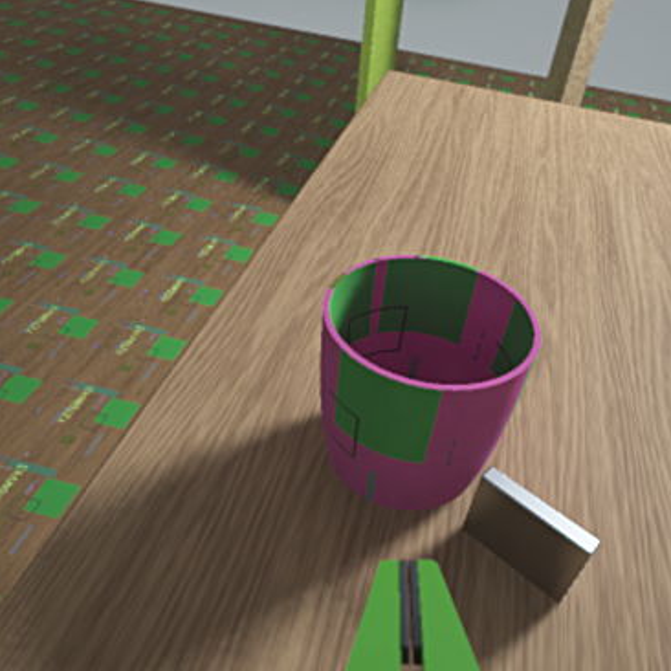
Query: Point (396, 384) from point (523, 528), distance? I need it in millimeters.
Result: around 89mm
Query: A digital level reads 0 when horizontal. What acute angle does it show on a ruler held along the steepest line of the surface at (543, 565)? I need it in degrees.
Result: around 90 degrees
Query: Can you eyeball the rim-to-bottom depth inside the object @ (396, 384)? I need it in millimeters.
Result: around 86mm
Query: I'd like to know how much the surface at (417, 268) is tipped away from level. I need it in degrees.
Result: around 89 degrees
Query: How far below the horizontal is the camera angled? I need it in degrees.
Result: around 39 degrees
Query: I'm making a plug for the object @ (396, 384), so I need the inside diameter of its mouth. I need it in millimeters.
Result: around 91mm
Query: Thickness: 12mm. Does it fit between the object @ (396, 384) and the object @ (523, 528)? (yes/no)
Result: no
